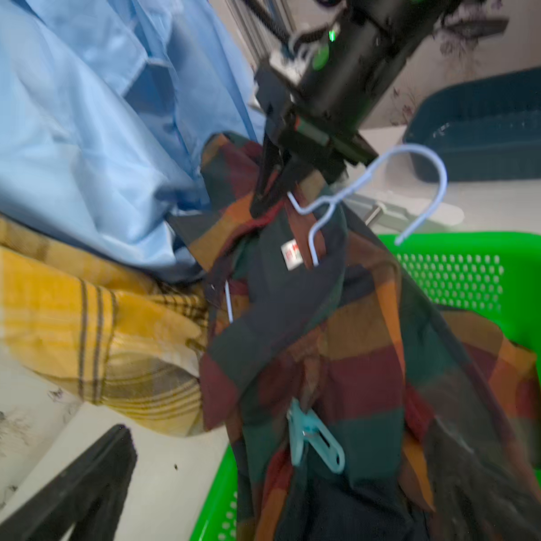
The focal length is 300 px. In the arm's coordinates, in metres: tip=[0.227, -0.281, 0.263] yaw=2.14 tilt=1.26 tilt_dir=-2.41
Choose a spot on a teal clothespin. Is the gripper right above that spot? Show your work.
Teal clothespin: pixel (307, 429)
Where the gripper would land: (386, 503)
Error right in the image: about -0.040 m
Error up in the image: about 0.039 m
Image right, in the arm's axes = (cos(yaw), sin(yaw)) = (cos(2.14), sin(2.14)) = (-0.539, 0.842)
Image up, in the arm's axes = (-sin(yaw), cos(yaw)) = (-0.842, -0.539)
Move = error right * image right + error up * image up = -0.040 * (-0.539, 0.842) + 0.039 * (-0.842, -0.539) = (-0.011, -0.055) m
Target = tip + move = (0.227, -0.281) + (-0.011, -0.055) = (0.216, -0.336) m
Distance to move = sqrt((-0.011)^2 + (-0.055)^2) = 0.056 m
Lined up (within 0.02 m)? 0.056 >= 0.02, so no
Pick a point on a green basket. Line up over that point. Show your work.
Green basket: pixel (524, 278)
Where the gripper would land: (386, 503)
Error right in the image: about 0.148 m
Error up in the image: about 0.150 m
Image right, in the arm's axes = (cos(yaw), sin(yaw)) = (cos(2.14), sin(2.14)) = (-0.539, 0.842)
Image up, in the arm's axes = (-sin(yaw), cos(yaw)) = (-0.842, -0.539)
Move = error right * image right + error up * image up = 0.148 * (-0.539, 0.842) + 0.150 * (-0.842, -0.539) = (-0.206, 0.044) m
Target = tip + move = (0.227, -0.281) + (-0.206, 0.044) = (0.021, -0.237) m
Distance to move = sqrt((-0.206)^2 + 0.044^2) = 0.211 m
Lined up before the move (within 0.02 m)? 0.211 >= 0.02, so no
